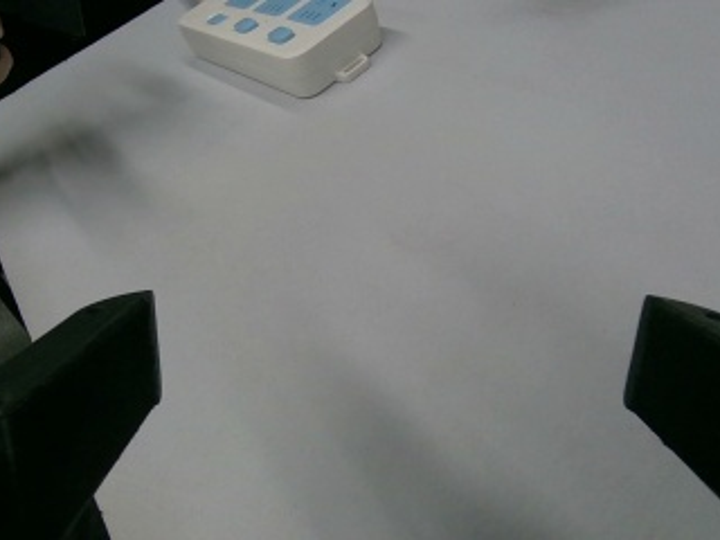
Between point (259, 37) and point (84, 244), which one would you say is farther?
point (259, 37)

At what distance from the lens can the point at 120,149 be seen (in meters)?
0.33

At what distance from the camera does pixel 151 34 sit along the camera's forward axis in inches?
17.79

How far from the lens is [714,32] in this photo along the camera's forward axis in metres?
0.22

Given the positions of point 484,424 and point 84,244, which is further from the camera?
point 84,244

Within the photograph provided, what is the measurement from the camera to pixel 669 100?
8.09 inches

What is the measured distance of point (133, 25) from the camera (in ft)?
1.60

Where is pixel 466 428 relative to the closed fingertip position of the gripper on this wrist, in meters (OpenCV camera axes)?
(0.028, 0.042, 0.036)

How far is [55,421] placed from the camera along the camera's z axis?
0.06 m

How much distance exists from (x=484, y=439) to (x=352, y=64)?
23.2cm

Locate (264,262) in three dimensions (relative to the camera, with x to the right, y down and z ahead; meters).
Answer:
(-0.043, -0.004, 0.219)

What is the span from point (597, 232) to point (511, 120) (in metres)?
0.08

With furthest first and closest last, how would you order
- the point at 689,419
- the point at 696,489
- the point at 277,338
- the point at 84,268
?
the point at 84,268, the point at 277,338, the point at 696,489, the point at 689,419

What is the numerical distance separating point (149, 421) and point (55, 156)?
265 mm

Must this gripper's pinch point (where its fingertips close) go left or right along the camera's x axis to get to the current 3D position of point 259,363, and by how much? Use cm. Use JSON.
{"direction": "left", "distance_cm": 4.3}

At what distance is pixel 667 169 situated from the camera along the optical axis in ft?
0.61

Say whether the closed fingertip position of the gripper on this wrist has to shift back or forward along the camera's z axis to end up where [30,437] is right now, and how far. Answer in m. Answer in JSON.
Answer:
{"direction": "back", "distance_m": 0.054}

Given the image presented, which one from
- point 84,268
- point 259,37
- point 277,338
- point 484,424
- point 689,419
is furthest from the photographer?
point 259,37

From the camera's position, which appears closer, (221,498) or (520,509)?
(520,509)

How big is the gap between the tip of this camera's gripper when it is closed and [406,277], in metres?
0.08

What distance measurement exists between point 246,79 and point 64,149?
0.491ft

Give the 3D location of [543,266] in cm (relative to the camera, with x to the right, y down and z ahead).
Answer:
(6.5, -0.1, 17.5)

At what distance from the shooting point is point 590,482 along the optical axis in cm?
13.1

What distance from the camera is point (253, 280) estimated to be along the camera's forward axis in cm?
21.4

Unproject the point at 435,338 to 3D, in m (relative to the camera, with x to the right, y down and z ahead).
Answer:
(0.026, 0.024, 0.171)

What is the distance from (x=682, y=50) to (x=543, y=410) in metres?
0.18

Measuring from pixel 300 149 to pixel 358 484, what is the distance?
0.18m
